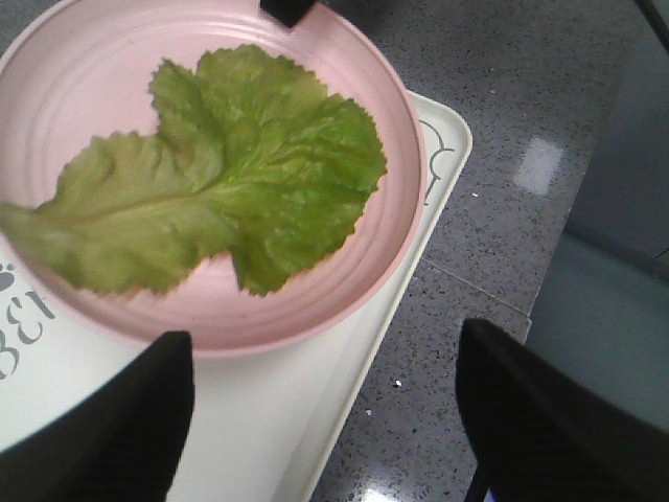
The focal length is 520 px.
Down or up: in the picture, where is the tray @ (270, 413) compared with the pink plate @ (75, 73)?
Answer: down
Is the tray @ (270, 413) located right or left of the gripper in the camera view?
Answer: left
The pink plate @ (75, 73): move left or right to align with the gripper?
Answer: right
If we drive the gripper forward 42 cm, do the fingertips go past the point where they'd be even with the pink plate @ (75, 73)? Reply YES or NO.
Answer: YES
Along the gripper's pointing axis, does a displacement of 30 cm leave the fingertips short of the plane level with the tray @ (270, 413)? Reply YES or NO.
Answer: NO
